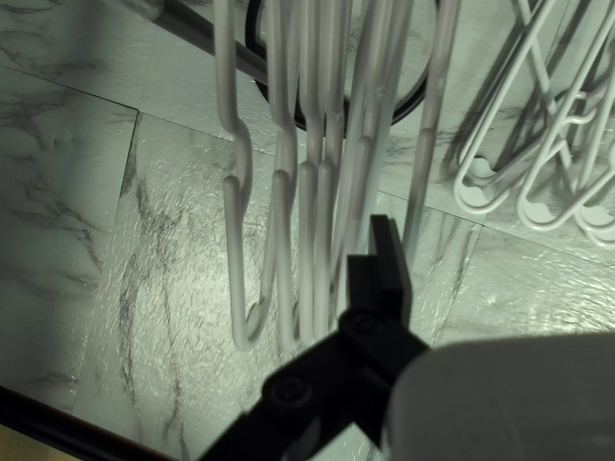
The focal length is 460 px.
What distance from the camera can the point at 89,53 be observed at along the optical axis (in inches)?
16.57

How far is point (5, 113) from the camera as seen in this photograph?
446 mm

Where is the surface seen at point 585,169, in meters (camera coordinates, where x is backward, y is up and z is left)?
(-0.327, 0.044, -0.199)

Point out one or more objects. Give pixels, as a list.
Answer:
- hanging hangers (284, 205)

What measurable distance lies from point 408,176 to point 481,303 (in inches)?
4.66

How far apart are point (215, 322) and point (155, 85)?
213 millimetres

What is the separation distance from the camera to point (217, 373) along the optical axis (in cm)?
43.4

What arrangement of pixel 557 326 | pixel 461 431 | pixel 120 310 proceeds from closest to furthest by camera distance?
pixel 461 431 < pixel 557 326 < pixel 120 310

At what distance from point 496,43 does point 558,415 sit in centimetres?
34.1

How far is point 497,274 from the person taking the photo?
0.366 m

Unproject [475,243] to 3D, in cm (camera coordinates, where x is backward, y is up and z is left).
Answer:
(-36.6, -1.0, -13.4)

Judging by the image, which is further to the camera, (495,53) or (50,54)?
(50,54)

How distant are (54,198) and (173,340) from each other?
0.171m

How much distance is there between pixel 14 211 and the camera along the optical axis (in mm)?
458

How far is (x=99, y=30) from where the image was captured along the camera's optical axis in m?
0.416

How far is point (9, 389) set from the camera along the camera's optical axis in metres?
0.488

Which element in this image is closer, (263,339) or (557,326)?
(557,326)

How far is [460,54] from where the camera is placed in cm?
35.2
